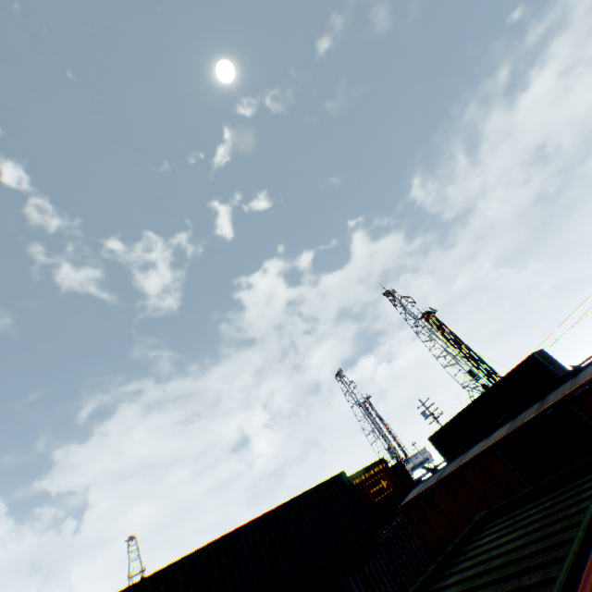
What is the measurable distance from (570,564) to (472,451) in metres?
10.1

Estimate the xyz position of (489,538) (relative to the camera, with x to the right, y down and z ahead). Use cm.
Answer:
(259, 325, 396)

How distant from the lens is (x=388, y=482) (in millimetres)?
18953

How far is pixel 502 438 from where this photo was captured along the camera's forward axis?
9.12 metres

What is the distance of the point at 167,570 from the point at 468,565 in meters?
11.0

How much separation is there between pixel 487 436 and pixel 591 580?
35.7ft

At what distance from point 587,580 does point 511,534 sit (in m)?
2.39

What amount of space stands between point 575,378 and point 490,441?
314 cm

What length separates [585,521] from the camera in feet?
7.86

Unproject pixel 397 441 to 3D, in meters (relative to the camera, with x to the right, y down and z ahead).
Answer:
(25.62, 36.85, 74.88)

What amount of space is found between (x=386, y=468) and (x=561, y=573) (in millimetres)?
20579

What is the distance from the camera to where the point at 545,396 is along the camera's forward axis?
9.25 m

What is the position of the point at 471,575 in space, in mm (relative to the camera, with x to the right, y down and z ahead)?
(1954, 3118, 3299)

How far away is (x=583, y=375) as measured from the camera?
8.14 m

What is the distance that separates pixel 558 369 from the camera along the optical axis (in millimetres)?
21078

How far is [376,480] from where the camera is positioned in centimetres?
1872

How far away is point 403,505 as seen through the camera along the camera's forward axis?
38.9ft

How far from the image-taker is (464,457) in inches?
414
